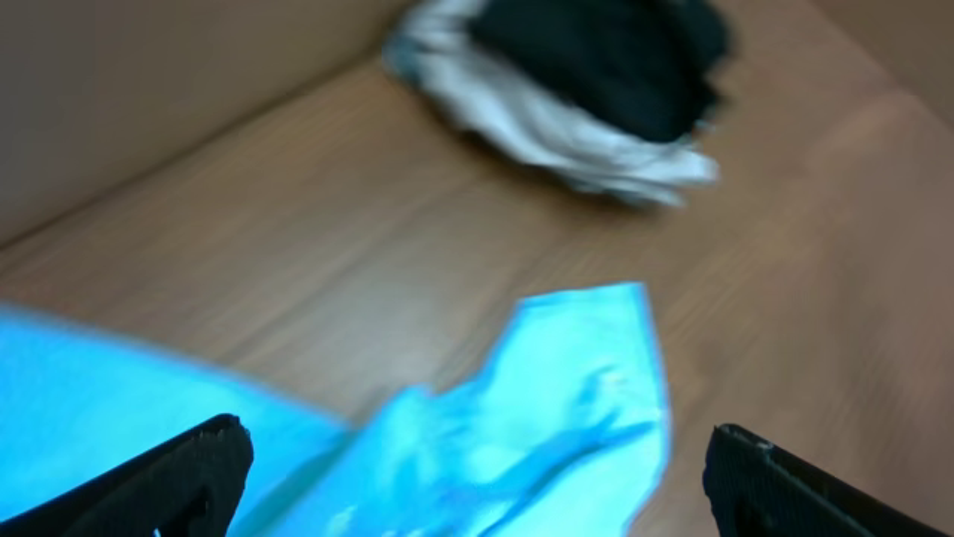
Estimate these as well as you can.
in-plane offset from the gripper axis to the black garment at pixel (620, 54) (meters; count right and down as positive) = [0.106, -0.058]
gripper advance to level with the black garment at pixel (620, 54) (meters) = 0.324
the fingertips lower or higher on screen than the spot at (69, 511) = higher
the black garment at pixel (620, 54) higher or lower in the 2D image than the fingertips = higher
